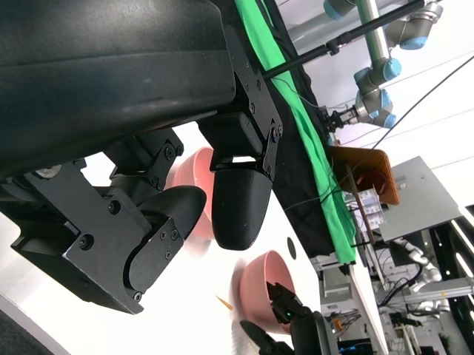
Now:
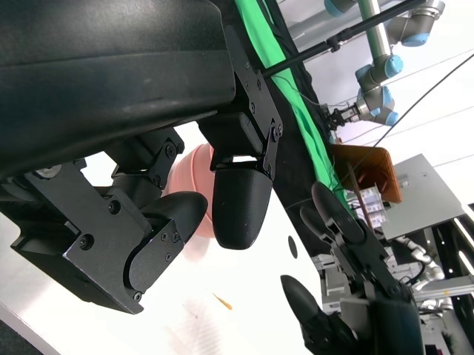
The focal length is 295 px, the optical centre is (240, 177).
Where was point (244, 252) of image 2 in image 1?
[244, 253]
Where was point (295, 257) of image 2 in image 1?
[294, 258]
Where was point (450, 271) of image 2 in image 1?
[447, 272]
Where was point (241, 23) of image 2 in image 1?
[241, 25]
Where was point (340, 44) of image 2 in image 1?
[339, 47]
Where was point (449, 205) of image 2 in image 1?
[447, 208]
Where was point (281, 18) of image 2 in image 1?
[280, 20]
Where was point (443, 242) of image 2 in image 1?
[440, 244]
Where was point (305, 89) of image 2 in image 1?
[304, 92]
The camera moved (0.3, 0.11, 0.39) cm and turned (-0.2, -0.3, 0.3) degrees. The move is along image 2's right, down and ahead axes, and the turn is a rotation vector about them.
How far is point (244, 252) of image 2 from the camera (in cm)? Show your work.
Match in image 1: (244, 253)
Lens distortion: small
With the camera's turn undone = (244, 253) rotated by (0.2, 0.3, -0.3) degrees = (246, 252)
Disparity in x = 246 - 244 = 2 px, too small to triangulate
Depth by eye ≈ 47.3 cm
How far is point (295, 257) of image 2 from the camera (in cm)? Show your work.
Match in image 1: (294, 258)
Lens distortion: small
With the camera's turn undone = (294, 258) rotated by (0.2, 0.3, -0.3) degrees = (296, 257)
Disparity in x = 296 - 295 = 1 px, too small to triangulate
Depth by eye ≈ 70.5 cm
